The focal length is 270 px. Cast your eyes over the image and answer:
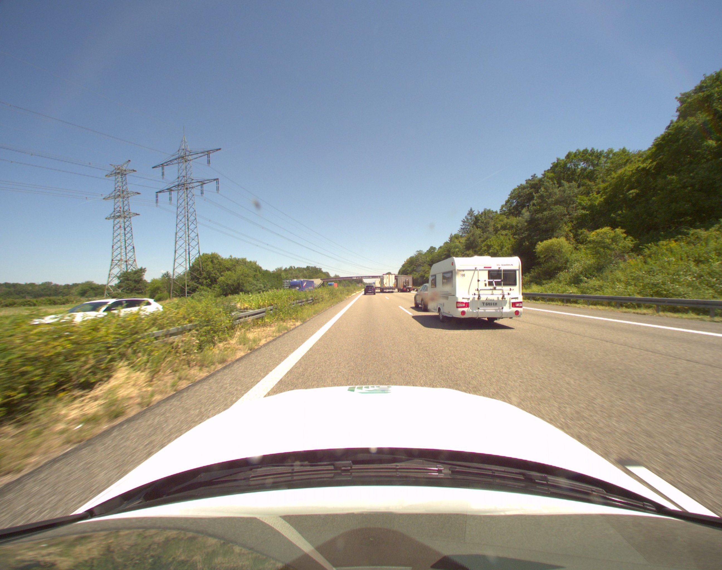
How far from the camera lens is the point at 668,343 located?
6547mm

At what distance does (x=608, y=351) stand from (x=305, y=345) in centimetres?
699

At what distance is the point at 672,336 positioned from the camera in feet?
24.2

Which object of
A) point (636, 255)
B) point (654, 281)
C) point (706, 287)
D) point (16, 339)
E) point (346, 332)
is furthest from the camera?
point (636, 255)

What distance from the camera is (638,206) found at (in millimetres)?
26238

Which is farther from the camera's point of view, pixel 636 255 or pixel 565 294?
pixel 636 255

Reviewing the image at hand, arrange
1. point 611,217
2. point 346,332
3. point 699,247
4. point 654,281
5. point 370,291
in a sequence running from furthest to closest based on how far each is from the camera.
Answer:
point 370,291 → point 611,217 → point 699,247 → point 654,281 → point 346,332

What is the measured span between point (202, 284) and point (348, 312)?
224ft

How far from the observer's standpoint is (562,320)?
10867 millimetres

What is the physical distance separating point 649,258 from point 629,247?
118 inches

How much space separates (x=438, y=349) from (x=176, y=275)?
269 feet

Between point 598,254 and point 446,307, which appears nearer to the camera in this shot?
point 446,307

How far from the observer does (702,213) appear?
19.4 meters

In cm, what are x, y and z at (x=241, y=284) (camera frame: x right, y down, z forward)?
(-2960, 13, 6418)

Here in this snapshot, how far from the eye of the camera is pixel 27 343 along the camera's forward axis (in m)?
3.32

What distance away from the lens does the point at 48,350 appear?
3.35 m

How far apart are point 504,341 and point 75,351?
8346 millimetres

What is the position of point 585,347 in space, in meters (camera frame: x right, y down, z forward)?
(5.18, 1.48, 6.36)

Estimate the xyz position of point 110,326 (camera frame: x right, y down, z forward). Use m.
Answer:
(-3.76, 0.62, 3.97)

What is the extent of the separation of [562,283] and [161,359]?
26.9m

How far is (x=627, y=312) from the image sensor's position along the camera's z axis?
1345 centimetres

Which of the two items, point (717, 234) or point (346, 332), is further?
point (717, 234)

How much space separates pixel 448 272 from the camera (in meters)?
10.0
